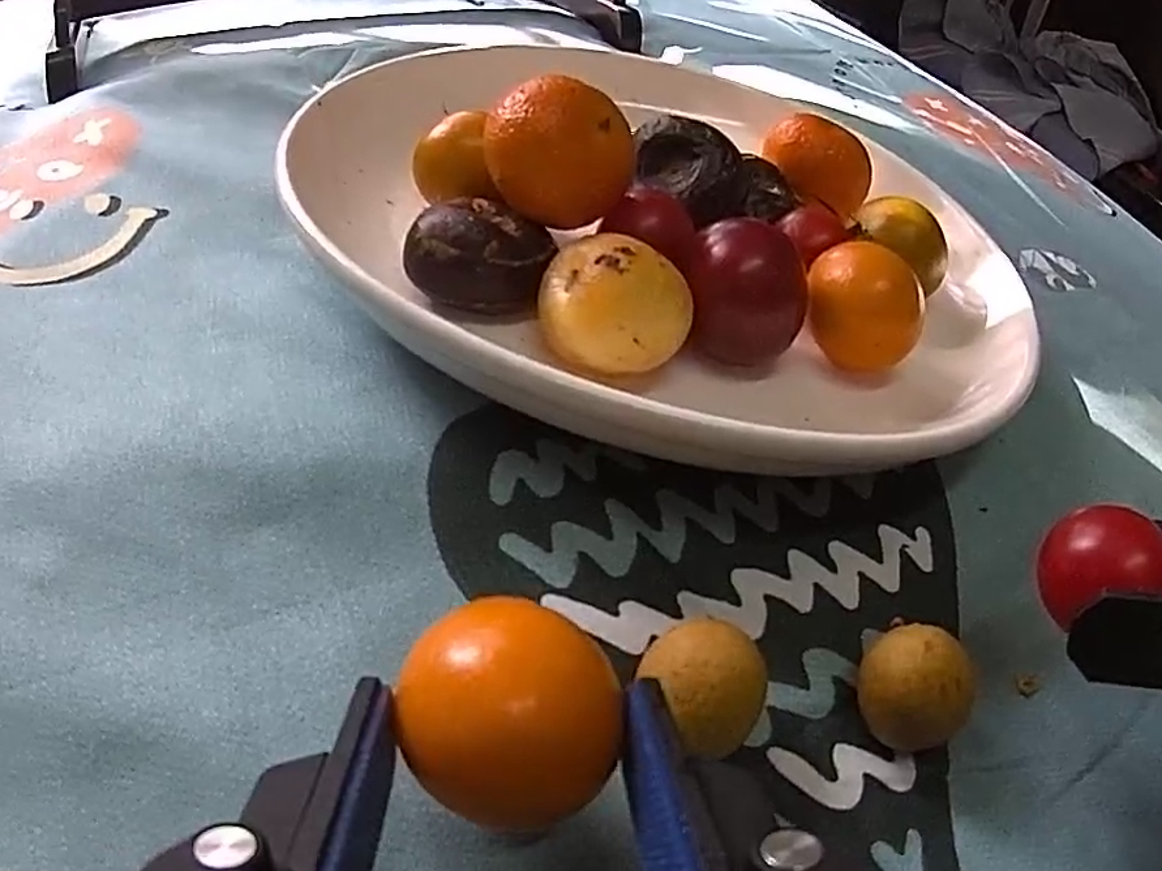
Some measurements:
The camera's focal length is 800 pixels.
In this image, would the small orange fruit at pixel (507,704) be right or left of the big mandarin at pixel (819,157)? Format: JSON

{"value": "left"}

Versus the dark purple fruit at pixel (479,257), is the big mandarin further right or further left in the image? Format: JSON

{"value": "right"}

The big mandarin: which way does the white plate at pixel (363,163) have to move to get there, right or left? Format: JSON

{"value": "right"}

